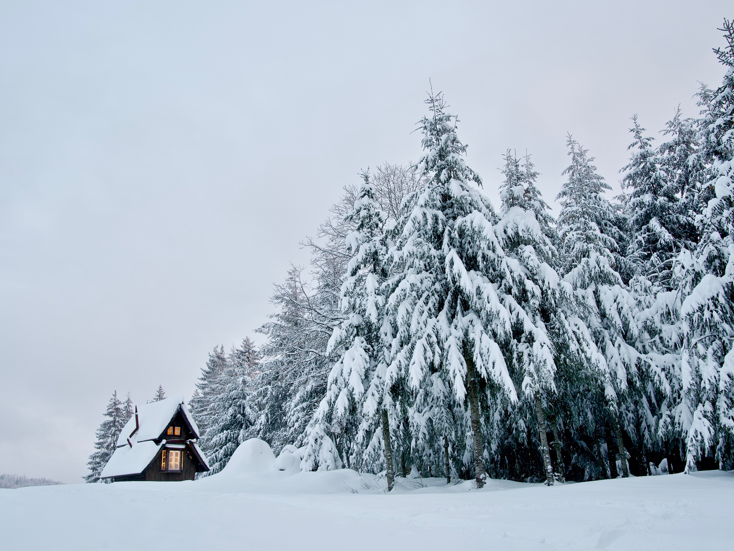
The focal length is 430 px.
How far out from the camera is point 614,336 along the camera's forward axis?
17.3 metres

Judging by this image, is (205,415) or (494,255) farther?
(205,415)

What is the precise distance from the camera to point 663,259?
70.3 ft

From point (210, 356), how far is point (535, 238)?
41.6m

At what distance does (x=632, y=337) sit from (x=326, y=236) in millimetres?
14923

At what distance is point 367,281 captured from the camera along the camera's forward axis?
16.2 meters

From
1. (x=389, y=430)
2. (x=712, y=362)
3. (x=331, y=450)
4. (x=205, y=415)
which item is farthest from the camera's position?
(x=205, y=415)

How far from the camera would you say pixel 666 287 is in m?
19.8

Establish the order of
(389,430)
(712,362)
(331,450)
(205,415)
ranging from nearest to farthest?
(712,362) → (389,430) → (331,450) → (205,415)

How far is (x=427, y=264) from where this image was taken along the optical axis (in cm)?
1505

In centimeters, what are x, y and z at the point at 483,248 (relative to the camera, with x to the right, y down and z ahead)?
(382, -90, 1414)

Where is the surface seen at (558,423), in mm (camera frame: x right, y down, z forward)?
(7938, 6103, 17943)

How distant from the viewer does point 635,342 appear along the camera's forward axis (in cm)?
1778

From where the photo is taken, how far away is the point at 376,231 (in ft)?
58.4

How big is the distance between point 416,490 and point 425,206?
10.4 meters

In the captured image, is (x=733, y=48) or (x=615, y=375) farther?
(x=615, y=375)

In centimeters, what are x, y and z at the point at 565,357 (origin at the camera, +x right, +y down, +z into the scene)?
(682, 281, 1490)

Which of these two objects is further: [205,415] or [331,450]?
[205,415]

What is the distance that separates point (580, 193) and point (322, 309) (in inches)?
523

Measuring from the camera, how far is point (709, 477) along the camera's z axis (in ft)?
39.3

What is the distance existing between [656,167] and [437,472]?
1863cm

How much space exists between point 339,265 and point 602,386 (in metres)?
13.7

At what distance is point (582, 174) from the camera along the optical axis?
768 inches
